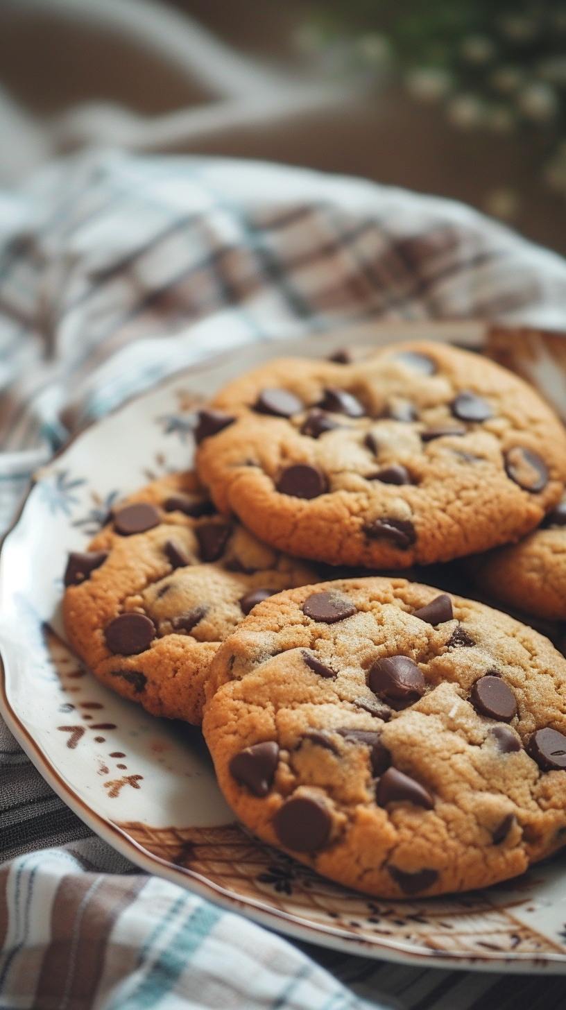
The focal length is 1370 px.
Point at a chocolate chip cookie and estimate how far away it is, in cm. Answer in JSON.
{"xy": [167, 593], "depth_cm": 31.6}
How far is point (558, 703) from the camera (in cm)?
29.0
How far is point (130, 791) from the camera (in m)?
0.28
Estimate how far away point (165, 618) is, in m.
0.31
